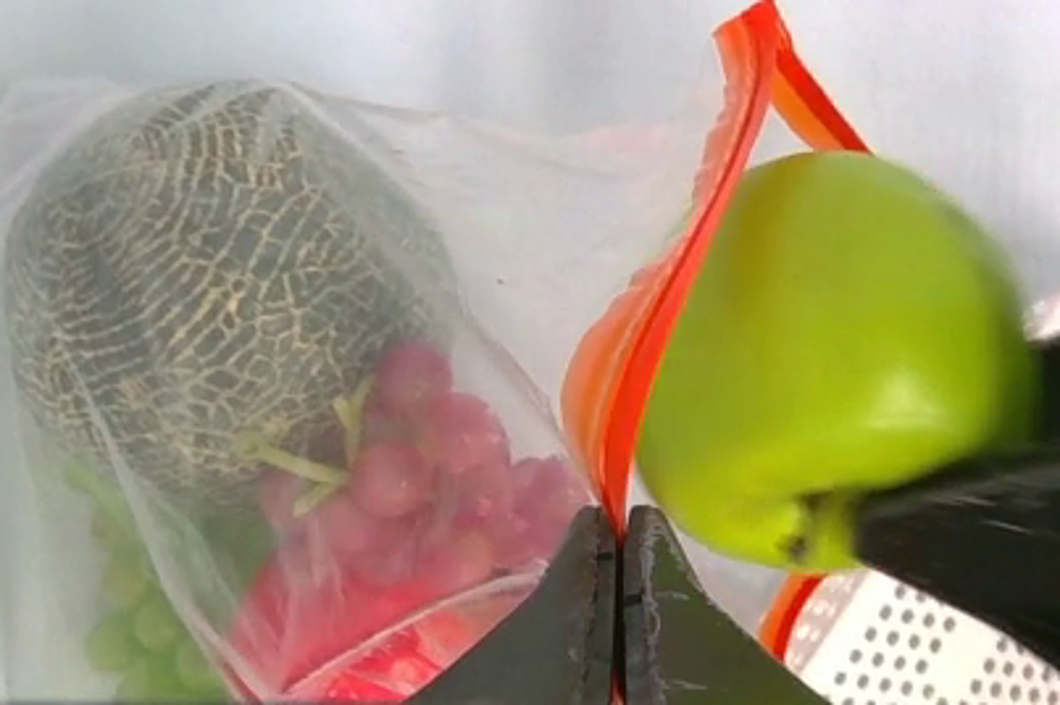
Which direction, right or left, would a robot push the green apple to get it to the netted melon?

Left.

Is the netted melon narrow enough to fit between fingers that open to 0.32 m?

Yes.

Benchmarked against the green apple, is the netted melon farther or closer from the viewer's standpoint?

Farther.

